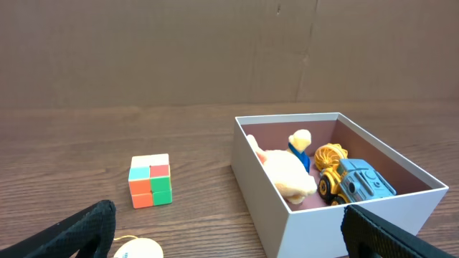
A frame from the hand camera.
Given the box at <298, 230>, is the cube at <150, 188> left or right of it in the image? Left.
After the gripper moves 17 centimetres in its pointing direction, are the fingertips short of the point level with the box at <298, 230>? (Y/N) N.
To widen the gap from the box at <298, 230>, which vertical direction should the gripper move in the picture? Up.
